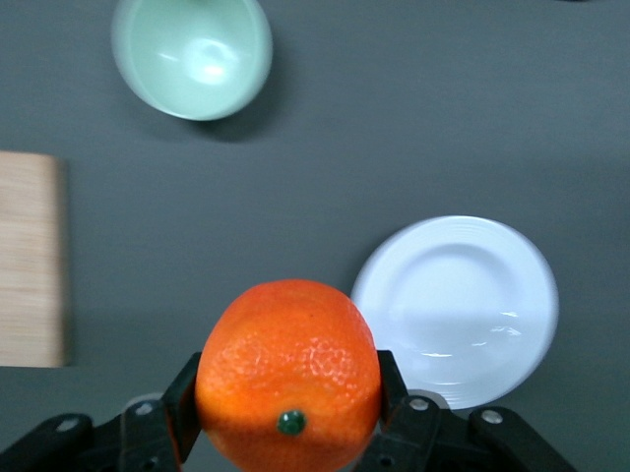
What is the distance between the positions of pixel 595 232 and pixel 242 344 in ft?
1.569

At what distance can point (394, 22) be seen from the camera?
406 mm

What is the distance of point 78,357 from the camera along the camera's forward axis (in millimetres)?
446

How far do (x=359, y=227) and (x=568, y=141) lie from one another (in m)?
0.256

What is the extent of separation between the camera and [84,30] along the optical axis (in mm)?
399

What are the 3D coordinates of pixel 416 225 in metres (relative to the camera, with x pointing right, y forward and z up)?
(0.107, 0.412, 0.016)

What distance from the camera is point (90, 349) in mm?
445

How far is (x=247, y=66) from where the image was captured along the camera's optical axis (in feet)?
1.264

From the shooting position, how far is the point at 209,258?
435 millimetres

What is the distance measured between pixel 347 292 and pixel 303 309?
1.056ft

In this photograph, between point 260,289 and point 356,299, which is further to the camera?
point 356,299

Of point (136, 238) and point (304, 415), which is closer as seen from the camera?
point (304, 415)

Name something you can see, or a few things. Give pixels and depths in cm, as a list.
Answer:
- plate (454, 296): 44.4 cm
- orange (287, 373): 11.7 cm

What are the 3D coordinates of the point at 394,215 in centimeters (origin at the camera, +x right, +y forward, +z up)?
(8.7, 43.6, 2.8)

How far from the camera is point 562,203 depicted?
43.9cm

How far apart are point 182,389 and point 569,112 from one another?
0.484 m

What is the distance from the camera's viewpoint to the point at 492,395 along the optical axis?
44.1 cm
